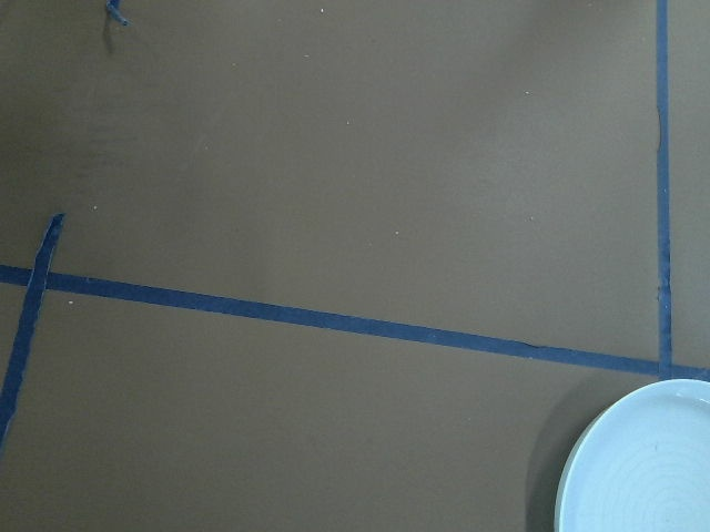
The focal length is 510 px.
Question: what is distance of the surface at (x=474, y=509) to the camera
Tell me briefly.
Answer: 0.316 metres, roughly.

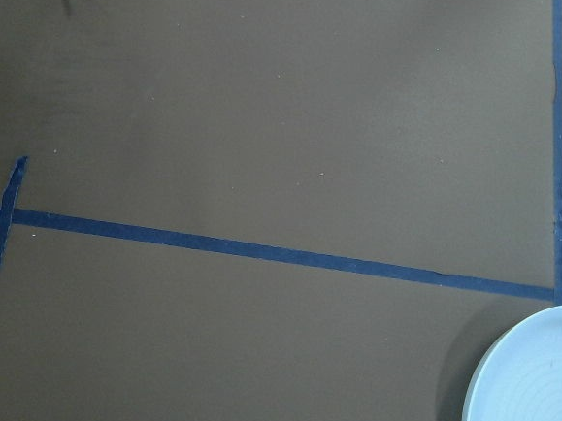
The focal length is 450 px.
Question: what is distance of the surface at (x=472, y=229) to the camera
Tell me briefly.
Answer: 0.347 metres, roughly.

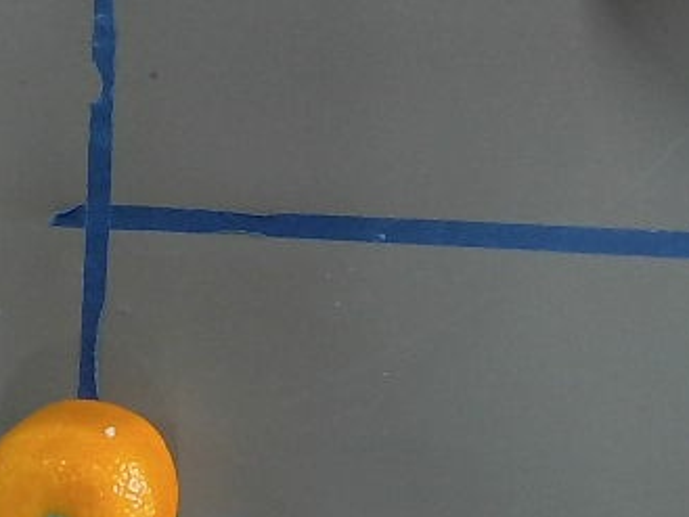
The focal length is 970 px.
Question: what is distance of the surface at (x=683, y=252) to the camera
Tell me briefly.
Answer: 0.375 metres, roughly.

